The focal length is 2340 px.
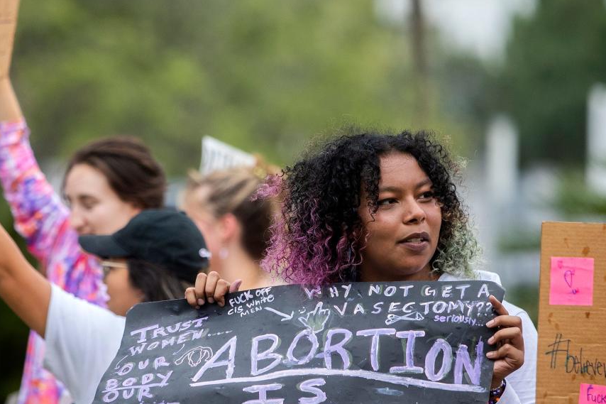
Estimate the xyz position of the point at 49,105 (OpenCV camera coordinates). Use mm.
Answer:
(-4229, -1609, 38904)

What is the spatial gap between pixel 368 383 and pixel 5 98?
13.0 feet

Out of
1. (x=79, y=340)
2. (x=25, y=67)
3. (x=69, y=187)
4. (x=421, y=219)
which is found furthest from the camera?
(x=25, y=67)

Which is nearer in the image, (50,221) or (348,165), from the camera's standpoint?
(348,165)

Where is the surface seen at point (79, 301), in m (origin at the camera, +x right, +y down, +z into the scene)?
(-0.70, 0.31, 7.34)

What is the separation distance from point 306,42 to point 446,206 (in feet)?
146

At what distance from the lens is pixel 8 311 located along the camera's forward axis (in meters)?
15.8

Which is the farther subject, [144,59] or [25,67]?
[144,59]

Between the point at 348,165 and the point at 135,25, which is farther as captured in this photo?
the point at 135,25

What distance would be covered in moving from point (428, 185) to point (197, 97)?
37.1 metres

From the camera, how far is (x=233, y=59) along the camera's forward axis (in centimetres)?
4781

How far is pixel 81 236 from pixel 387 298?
2.36m

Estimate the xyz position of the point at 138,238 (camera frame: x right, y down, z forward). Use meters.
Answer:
(-0.56, 0.13, 7.96)

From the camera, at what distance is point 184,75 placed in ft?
130

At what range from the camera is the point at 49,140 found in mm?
41081

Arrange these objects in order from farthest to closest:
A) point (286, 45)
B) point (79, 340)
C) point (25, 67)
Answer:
point (286, 45) > point (25, 67) > point (79, 340)

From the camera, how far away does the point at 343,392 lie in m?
5.80

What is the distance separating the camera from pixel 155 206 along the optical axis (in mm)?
9157

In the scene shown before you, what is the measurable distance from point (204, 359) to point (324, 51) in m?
45.0

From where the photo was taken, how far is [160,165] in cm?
914

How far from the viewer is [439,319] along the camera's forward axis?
578cm

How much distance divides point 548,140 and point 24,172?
232ft

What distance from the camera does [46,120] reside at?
39.6 m
